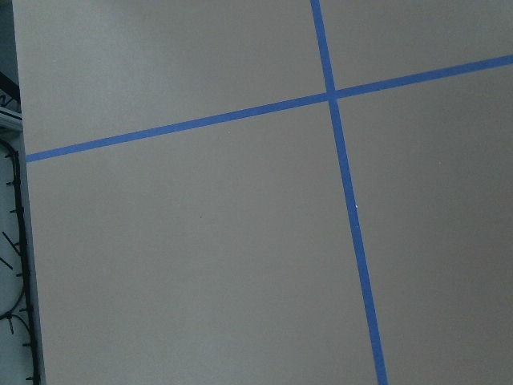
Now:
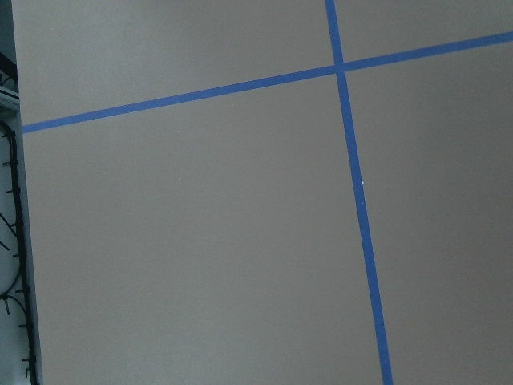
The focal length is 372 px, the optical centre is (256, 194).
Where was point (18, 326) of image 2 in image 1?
[22, 344]
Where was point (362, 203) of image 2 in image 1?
[357, 226]
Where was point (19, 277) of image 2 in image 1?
[23, 296]
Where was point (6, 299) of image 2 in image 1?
[10, 318]
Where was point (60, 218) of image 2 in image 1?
[63, 244]
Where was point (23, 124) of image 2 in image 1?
[27, 153]
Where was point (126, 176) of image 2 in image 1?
[127, 203]
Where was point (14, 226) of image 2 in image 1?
[17, 245]
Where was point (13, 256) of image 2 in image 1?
[16, 275]
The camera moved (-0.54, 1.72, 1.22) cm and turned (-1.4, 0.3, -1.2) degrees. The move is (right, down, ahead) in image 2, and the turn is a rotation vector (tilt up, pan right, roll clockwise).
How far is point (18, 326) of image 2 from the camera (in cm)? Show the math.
Same point in image 1: (22, 344)
Lens distortion: small
Without the rotation = (22, 344) rotated by (1.4, -0.3, 1.2) degrees = (18, 329)
Disparity in y = 329 - 326 = 3 px, too small to triangulate
Depth ≈ 124.9 cm
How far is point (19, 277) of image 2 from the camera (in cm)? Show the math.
Same point in image 1: (23, 296)
Lens distortion: small
Without the rotation = (23, 296) rotated by (1.4, -0.3, 1.2) degrees = (20, 282)
Disparity in y = 282 - 277 = 5 px, too small to triangulate
Depth ≈ 126.1 cm
